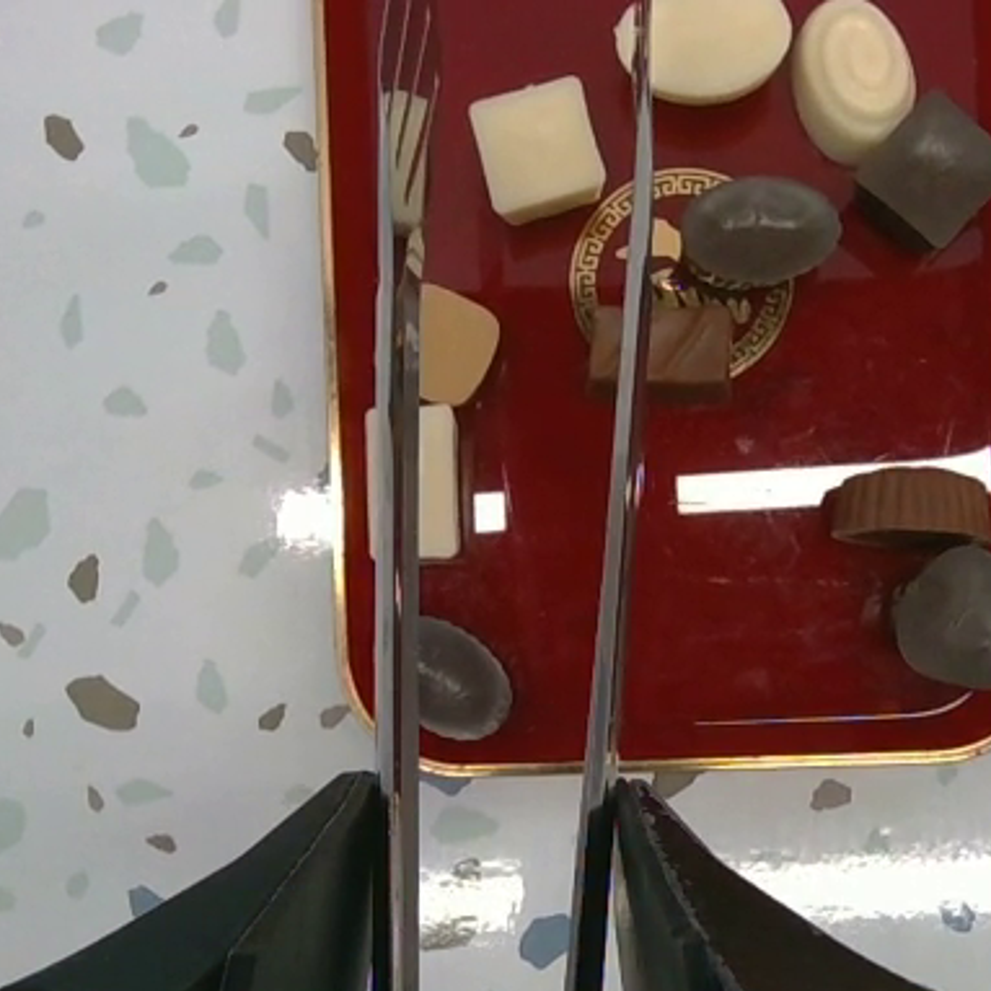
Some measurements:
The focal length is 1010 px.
- gripper advance to level with the red tray at pixel [741, 648] (cm): 8
- the red tray at pixel [741, 648] L/R: right
- the chocolate at pixel [539, 148] z distance from camera (cm): 24
